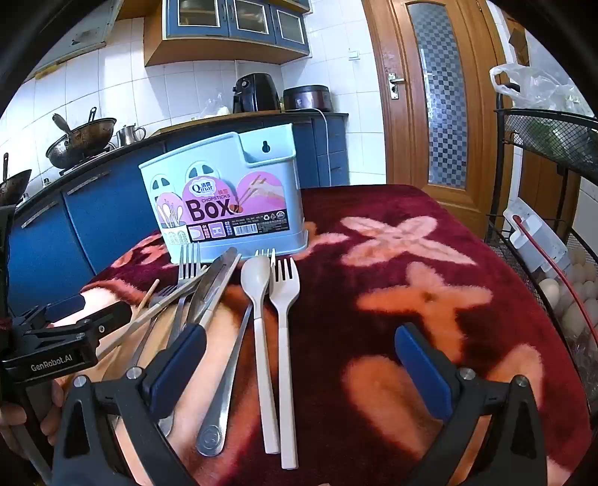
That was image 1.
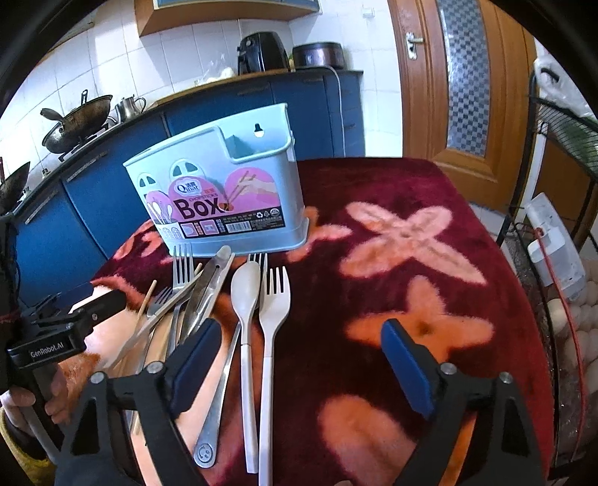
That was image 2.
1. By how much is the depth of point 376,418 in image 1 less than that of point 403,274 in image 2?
3.8 in
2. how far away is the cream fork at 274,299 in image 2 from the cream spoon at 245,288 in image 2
1.0 in
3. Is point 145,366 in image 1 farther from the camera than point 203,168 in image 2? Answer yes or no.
no
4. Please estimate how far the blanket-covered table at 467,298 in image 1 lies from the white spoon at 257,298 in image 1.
6.4 in
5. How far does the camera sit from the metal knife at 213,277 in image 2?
8.2 in
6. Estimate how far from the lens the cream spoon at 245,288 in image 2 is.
7.0 in
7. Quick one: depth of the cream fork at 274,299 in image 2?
7.1 in
